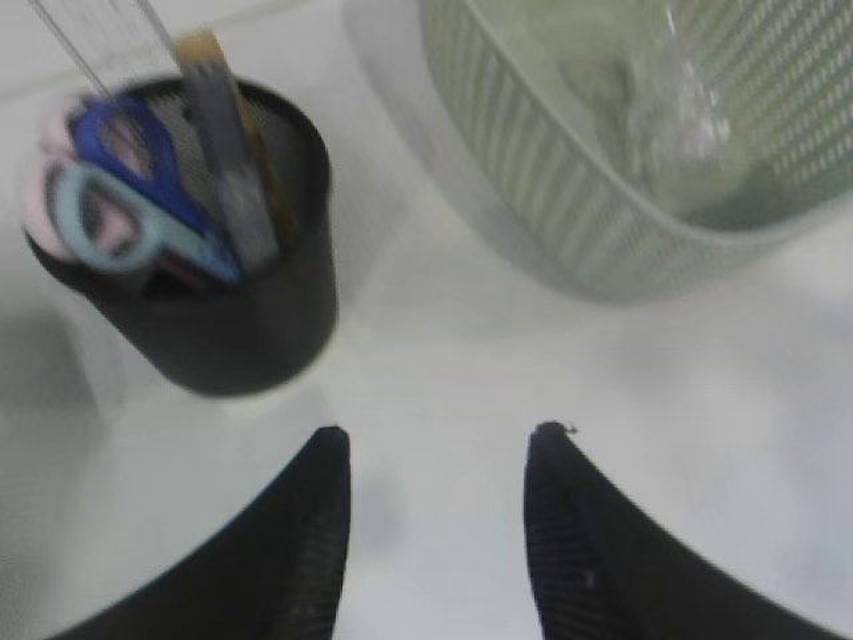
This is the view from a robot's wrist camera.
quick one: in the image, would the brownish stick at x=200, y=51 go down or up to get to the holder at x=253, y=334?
Down.
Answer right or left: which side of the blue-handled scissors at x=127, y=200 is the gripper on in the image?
Right.
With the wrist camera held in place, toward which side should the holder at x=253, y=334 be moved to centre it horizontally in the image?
Right.
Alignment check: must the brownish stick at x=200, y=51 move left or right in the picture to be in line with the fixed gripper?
Right.
